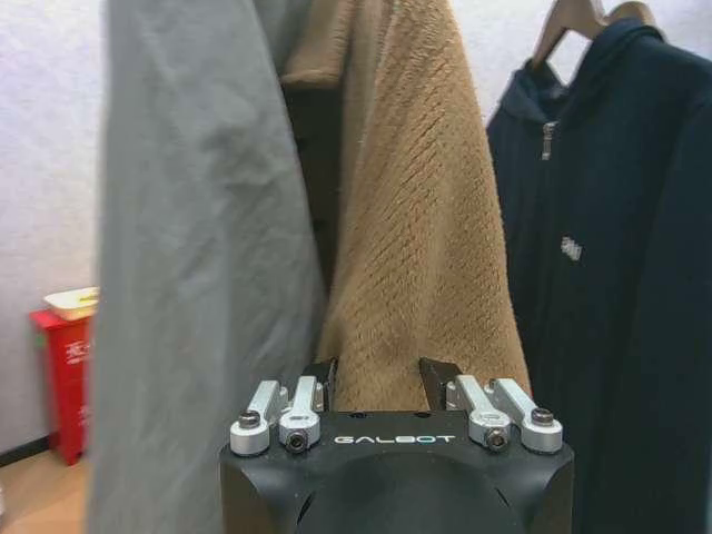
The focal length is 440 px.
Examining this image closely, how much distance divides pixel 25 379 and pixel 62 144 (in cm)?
93.9

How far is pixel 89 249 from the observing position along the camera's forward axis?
1.82m

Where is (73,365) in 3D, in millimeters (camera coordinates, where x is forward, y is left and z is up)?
(1649, 1082, -352)

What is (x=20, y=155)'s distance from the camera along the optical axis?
160.1cm

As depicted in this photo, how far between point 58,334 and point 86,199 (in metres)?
0.56

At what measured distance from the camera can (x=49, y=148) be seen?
166.9 cm

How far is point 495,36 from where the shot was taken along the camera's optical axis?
68.74 inches

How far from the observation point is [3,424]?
1654 mm

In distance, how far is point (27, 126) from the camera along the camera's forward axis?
160.5cm

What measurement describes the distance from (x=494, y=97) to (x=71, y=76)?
1663mm

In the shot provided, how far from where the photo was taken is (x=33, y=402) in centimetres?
171.2

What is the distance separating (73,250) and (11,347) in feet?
1.40

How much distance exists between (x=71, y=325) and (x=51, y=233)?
390mm

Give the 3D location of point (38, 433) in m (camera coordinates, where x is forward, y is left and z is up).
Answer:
(1.684, 1.244, -0.623)

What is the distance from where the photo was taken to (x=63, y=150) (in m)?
1.71

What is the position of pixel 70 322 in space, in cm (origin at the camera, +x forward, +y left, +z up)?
(161.8, 107.3, -18.3)

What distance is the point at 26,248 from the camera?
1.65 metres
